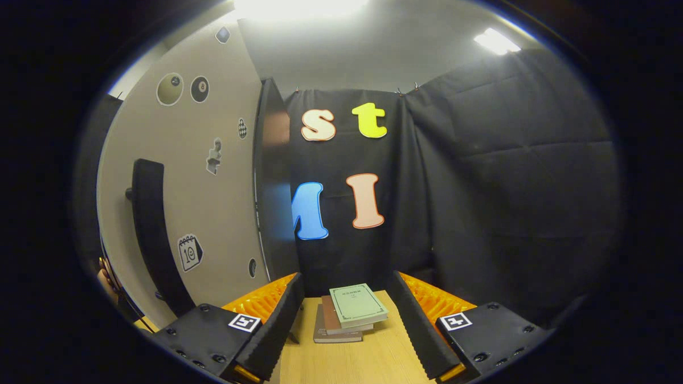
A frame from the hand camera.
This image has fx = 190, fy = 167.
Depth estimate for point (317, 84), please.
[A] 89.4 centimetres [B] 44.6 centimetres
[A]

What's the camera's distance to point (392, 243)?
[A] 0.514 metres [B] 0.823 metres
[B]

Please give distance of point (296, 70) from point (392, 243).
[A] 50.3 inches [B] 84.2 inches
[A]

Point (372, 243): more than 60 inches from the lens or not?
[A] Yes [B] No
[B]

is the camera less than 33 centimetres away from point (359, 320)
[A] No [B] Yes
[A]

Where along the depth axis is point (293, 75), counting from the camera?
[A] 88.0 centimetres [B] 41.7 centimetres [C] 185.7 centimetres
[A]

